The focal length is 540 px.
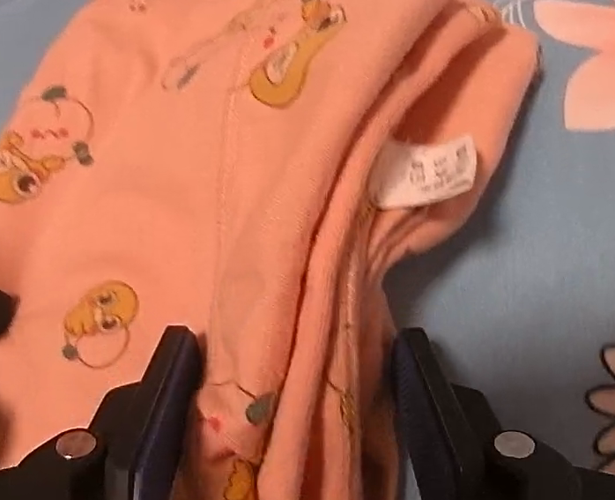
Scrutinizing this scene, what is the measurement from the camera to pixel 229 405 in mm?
97

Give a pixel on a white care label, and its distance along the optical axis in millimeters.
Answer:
(431, 174), 113 millimeters

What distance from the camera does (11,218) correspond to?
17.2 cm

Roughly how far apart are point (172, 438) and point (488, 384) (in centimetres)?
7.1

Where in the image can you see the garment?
(233, 218)

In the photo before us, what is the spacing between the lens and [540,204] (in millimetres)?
134

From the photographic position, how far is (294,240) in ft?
0.33

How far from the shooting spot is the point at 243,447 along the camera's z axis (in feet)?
0.31

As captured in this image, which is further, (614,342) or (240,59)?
(240,59)

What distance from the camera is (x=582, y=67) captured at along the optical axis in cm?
15.0

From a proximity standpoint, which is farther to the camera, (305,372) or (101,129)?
(101,129)

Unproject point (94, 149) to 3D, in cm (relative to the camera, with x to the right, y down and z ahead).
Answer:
(-7.3, -3.4, 17.5)

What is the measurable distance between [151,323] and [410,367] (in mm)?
65

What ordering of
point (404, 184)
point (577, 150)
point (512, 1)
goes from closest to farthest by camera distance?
point (404, 184), point (577, 150), point (512, 1)

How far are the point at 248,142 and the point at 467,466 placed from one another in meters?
0.09

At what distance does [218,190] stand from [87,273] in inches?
1.94

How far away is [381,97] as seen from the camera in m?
0.12

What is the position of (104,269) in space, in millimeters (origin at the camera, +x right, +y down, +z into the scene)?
(-57, 6, 146)

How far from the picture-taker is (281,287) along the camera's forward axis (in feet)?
0.32
